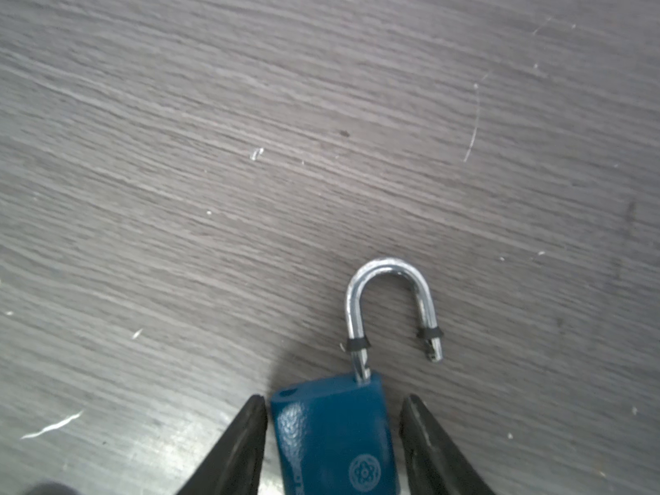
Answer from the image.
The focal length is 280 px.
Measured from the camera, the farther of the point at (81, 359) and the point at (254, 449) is the point at (81, 359).
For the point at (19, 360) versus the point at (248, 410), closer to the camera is the point at (248, 410).
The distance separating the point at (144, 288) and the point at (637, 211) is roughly 18.8 cm.
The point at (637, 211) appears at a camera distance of 10.2 cm.
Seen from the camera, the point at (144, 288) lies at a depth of 10.8 cm.
